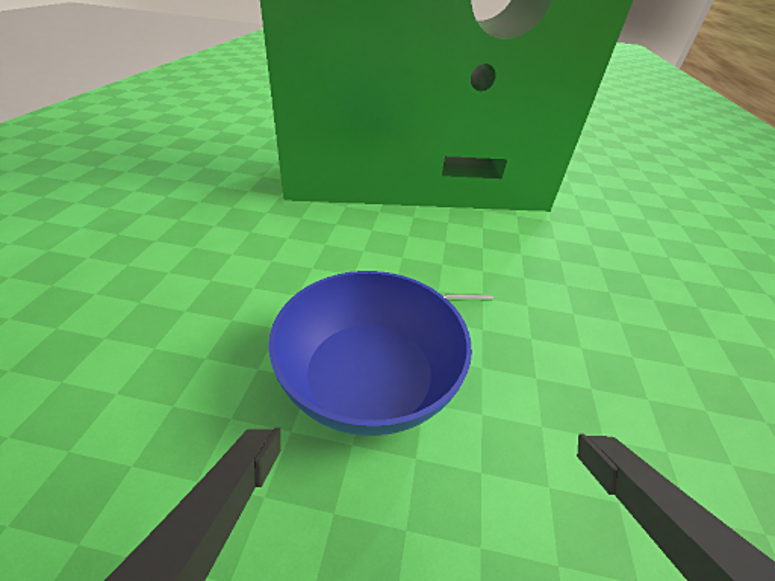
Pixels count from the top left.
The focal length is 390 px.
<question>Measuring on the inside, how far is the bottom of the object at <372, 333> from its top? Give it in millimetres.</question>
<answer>23</answer>
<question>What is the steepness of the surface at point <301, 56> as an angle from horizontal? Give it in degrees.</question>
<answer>90</answer>
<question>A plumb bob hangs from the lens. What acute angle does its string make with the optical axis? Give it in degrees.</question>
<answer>48</answer>
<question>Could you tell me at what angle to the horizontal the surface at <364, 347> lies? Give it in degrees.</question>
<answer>0</answer>
